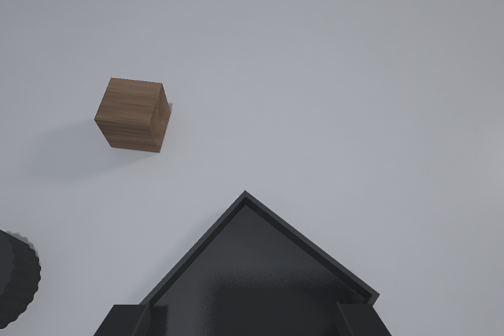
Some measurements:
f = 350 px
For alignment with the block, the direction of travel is left.
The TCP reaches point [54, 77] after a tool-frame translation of 5.4 inches to the left, 4.2 inches up and 5.0 inches forward.
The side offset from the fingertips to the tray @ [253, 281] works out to 0.2 inches to the right.
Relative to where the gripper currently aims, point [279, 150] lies 0.9 inches to the right and 2.3 inches up.
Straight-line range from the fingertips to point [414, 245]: 4.4 inches.
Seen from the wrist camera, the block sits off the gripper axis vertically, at 3.2 inches up.
